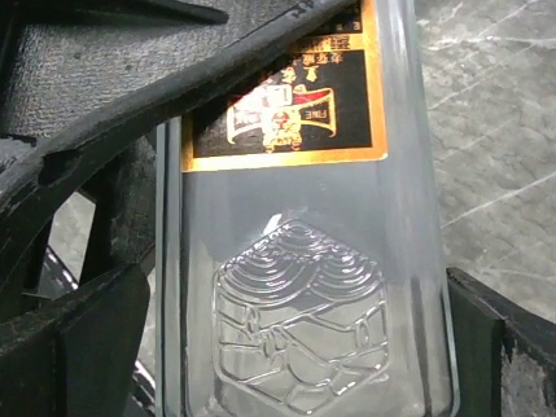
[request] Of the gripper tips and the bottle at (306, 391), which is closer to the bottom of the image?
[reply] The bottle at (306, 391).
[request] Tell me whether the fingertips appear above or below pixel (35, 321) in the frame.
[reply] Above.
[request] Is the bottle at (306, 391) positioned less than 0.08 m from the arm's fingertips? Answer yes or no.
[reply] Yes.
